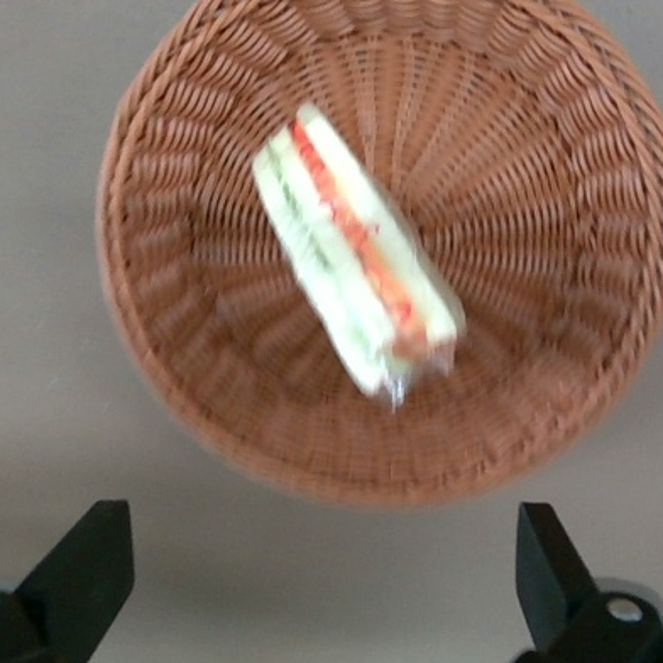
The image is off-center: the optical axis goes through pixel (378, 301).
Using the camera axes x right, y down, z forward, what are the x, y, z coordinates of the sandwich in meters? [-0.010, -0.012, 0.286]
